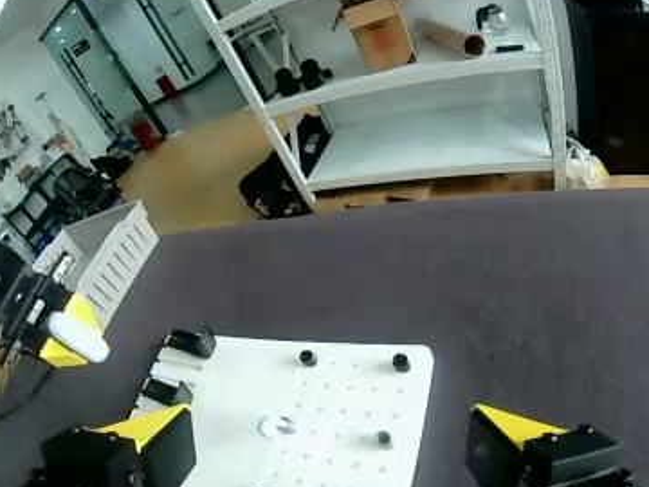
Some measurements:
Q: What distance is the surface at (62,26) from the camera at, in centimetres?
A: About 338.1 cm
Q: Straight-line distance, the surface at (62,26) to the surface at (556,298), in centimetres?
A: About 550.6 cm
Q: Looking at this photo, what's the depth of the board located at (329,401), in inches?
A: About 10.9 in
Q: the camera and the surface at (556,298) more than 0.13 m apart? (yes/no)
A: Yes
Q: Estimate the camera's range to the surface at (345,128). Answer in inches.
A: About 79.8 in
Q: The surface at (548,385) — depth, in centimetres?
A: About 21.9 cm
